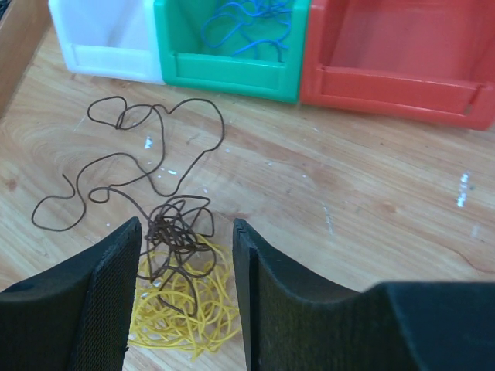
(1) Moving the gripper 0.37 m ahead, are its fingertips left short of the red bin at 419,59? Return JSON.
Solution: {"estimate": false}
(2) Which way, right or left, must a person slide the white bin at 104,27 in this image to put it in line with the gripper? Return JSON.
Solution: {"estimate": "right"}
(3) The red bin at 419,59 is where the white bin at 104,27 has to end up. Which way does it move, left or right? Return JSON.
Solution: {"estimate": "right"}
